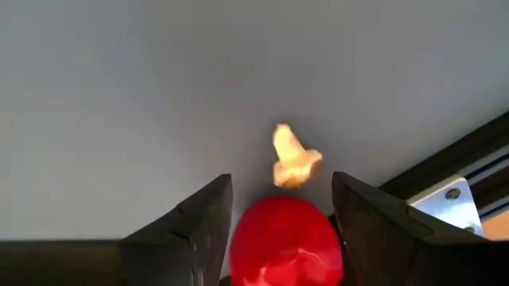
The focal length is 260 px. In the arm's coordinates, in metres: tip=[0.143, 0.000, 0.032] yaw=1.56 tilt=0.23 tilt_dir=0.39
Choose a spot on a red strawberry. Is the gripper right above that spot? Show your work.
Red strawberry: pixel (287, 243)
Going straight down, the gripper lands at: (266, 134)
Offset right in the picture ~ 0.004 m
Offset up in the picture ~ -0.034 m
Picture right, in the arm's axes = (cos(yaw), sin(yaw)) = (cos(1.56), sin(1.56)) = (0.011, 1.000)
Picture up, in the arm's axes = (-sin(yaw), cos(yaw)) = (-1.000, 0.011)
Move = offset right * picture right + offset up * picture up = 0.004 * (0.011, 1.000) + (-0.034) * (-1.000, 0.011) = (0.034, 0.004) m
New position = tip + move = (0.143, 0.000) + (0.034, 0.004) = (0.177, 0.004) m
Length of the move = sqrt(0.034**2 + 0.004**2) = 0.034 m
Lined up (within 0.02 m)? 0.034 >= 0.02, so no
